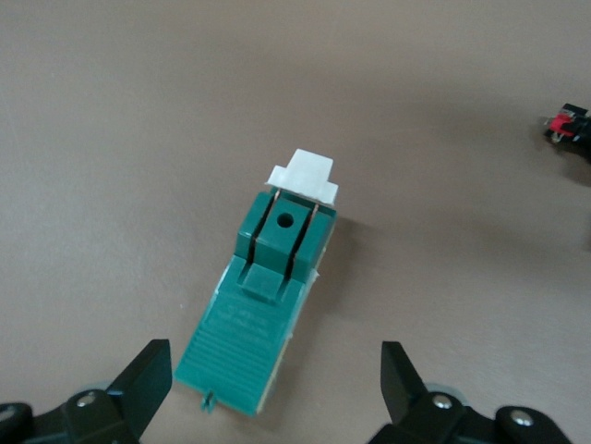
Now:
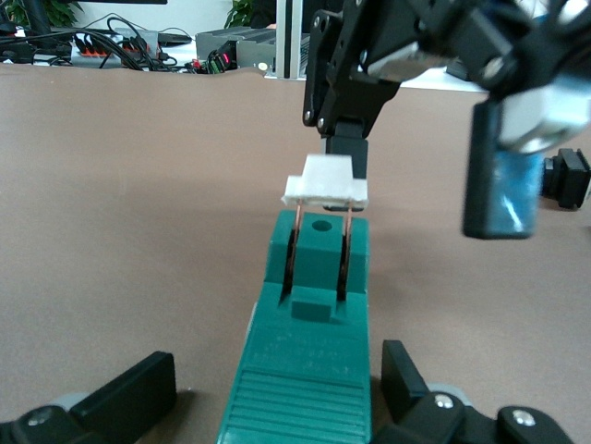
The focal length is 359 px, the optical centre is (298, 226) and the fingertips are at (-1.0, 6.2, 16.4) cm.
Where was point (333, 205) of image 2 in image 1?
[305, 198]
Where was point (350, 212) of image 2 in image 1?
[316, 207]
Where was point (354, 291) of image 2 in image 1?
[296, 279]
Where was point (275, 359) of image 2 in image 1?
[222, 325]
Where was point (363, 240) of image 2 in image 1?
[313, 242]
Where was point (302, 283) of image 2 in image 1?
[260, 263]
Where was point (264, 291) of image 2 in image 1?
[232, 263]
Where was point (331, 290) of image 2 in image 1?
[280, 274]
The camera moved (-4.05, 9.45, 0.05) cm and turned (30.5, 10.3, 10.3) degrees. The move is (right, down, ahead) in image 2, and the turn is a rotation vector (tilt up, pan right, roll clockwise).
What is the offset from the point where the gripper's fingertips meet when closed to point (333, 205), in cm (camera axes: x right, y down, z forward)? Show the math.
In image 1: (305, 198)
Lens distortion: small
Corrected for the turn = (305, 198) rotated by (-30.5, -10.3, -10.3) degrees = (249, 407)
Disparity in y = 407 - 205 = 202 px
Pixels from centre = 407 - 226 = 181 px
Depth = (focal length * move down - pixels from centre * move ahead) / disparity = (359 * 9.45 - 181 * 0.05) / 202 = (3392.55 - 9.05) / 202 = 3383.5 / 202 = 16.8 cm
Right of the camera = (x - centre x) * depth / focal length = (333 - 298) * 16.8 / 359 = 1.6 cm
Down from the camera = (y - centre y) * depth / focal length = (205 - 226) * 16.8 / 359 = -1.0 cm
From the fingertips = (right, down, depth) - fingertips = (1.6, -1.0, 16.8) - (-1.0, 6.2, 16.4) = (2.6, -7.2, 0.4) cm
Would the fingertips close on that exact spot? no
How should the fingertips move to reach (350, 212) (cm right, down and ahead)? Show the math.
In image 1: (316, 207)
Lens distortion: small
Corrected for the turn = (316, 207) rotated by (-30.5, -10.3, -10.3) degrees = (263, 416)
Disparity in y = 416 - 212 = 204 px
Pixels from centre = 416 - 226 = 190 px
Depth = (focal length * move down - pixels from centre * move ahead) / disparity = (359 * 9.45 - 190 * 0.05) / 204 = (3392.55 - 9.5) / 204 = 3383.05 / 204 = 16.6 cm
Right of the camera = (x - centre x) * depth / focal length = (350 - 298) * 16.6 / 359 = 2.4 cm
Down from the camera = (y - centre y) * depth / focal length = (212 - 226) * 16.6 / 359 = -0.6 cm
From the fingertips = (right, down, depth) - fingertips = (2.4, -0.6, 16.6) - (-1.0, 6.2, 16.4) = (3.4, -6.8, 0.2) cm
Would the fingertips close on that exact spot? no
